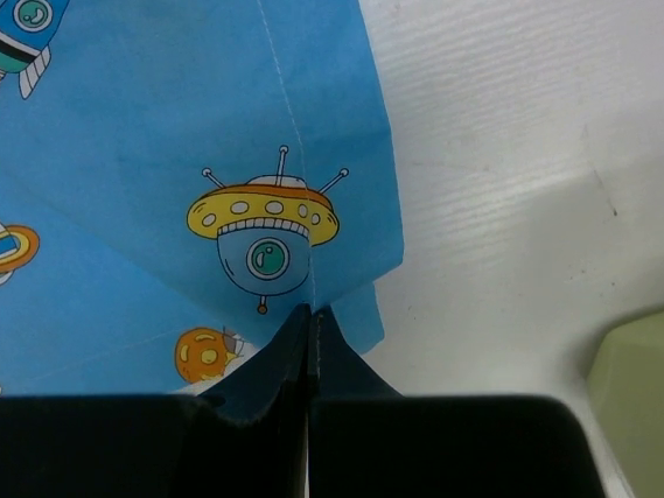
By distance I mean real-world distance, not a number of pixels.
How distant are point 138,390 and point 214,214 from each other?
107 millimetres

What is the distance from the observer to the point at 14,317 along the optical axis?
0.203m

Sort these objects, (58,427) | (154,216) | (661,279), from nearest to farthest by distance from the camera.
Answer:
(58,427)
(154,216)
(661,279)

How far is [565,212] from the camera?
18.8 cm

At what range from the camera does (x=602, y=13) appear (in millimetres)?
156

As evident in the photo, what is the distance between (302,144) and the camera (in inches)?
6.62

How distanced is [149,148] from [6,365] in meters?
0.134

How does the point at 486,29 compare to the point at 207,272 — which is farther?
the point at 207,272

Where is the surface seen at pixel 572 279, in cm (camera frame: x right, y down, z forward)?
(10.5, 1.3, 20.1)

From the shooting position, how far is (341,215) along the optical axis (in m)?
0.181

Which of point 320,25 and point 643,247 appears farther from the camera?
point 643,247

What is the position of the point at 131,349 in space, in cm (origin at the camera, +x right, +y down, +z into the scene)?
(-9.3, 4.7, 21.2)

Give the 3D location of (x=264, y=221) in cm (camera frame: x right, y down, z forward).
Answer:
(-2.6, -1.1, 17.8)

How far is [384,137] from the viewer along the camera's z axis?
0.566 ft

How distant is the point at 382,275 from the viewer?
0.199m

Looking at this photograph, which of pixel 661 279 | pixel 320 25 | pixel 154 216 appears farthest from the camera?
pixel 661 279

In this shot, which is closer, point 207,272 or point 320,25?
point 320,25

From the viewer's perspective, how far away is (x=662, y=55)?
162 millimetres

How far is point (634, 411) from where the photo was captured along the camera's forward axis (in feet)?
0.590

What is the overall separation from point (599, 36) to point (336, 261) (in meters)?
0.123

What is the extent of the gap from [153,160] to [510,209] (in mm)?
141

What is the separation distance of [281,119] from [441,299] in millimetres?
105

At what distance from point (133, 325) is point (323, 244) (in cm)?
9.7
